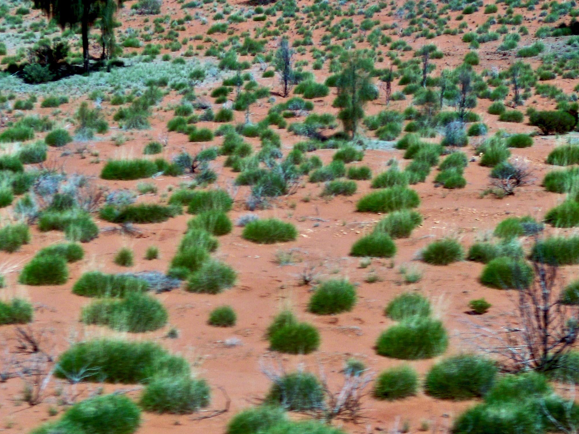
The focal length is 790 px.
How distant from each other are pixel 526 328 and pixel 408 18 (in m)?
43.3

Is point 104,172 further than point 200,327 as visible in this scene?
Yes

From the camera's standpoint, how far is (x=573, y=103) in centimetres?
3064

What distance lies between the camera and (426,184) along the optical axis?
61.5ft

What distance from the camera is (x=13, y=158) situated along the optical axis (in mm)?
21658

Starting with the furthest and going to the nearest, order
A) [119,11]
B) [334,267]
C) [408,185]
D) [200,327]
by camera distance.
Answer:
1. [119,11]
2. [408,185]
3. [334,267]
4. [200,327]

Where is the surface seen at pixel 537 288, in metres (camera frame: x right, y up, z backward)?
(3.44, -0.98, -11.02)

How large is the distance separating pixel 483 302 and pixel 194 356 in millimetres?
4009

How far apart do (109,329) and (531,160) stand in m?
13.8

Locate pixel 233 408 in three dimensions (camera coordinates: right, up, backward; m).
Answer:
(-0.56, -1.91, -8.01)

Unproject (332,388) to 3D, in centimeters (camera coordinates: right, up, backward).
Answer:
(45, -180, -840)

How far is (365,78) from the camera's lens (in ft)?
84.9

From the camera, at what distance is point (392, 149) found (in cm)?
2390

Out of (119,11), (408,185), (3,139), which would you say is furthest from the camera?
(119,11)

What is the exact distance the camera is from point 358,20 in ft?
166

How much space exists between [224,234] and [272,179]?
334cm

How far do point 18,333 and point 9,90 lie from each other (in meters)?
28.2

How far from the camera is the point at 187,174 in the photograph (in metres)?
20.6

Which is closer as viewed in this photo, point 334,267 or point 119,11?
point 334,267

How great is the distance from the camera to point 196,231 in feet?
47.8

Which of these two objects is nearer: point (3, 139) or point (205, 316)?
point (205, 316)

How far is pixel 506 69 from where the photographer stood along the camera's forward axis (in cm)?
3879

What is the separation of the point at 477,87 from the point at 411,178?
17105 millimetres
